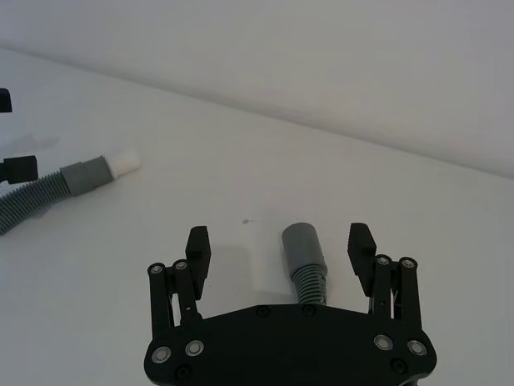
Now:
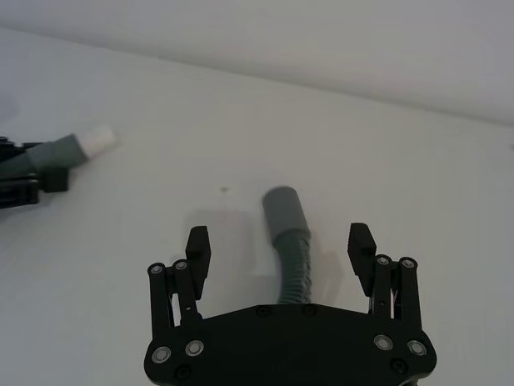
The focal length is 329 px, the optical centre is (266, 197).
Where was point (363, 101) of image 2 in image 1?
[382, 146]
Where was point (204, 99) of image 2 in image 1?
[230, 133]
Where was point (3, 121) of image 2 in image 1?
[40, 139]
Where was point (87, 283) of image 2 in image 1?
[104, 302]
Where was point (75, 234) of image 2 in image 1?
[97, 252]
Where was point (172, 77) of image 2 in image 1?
[201, 110]
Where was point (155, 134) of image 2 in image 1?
[181, 162]
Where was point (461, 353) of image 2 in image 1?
out of view
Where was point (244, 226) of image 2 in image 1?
[263, 258]
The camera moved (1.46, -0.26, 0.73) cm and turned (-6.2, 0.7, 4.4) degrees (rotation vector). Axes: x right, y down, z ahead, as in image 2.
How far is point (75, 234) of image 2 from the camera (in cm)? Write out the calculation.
In image 1: (97, 252)
Lens distortion: small
Without the rotation = (97, 252) rotated by (6.2, -0.7, -4.4) degrees = (98, 229)
Shift in x = 98 − 75 = 23 px
Pixels from centre = 98 − 266 = -168 px
Depth = (focal length × move right − pixels from centre × move ahead) / shift = (329 × 1.46 − (-168) × 0.73) / 23 = (480.34 − (-122.64)) / 23 = 602.98 / 23 = 26.2 cm
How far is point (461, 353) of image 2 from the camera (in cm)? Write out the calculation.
In image 1: out of view, so can't triangulate
Depth ≈ 21.6 cm
